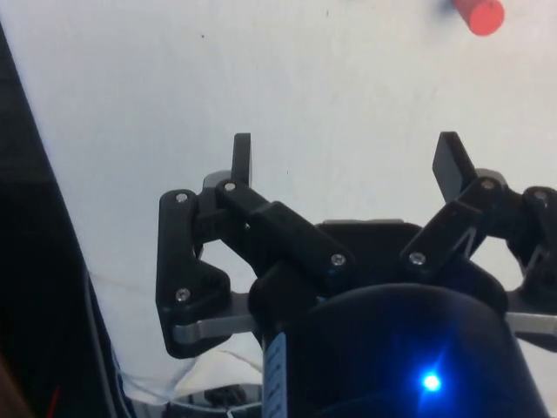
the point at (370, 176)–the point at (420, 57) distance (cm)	14
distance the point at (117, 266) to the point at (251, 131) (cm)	28
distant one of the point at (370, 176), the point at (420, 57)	point at (370, 176)
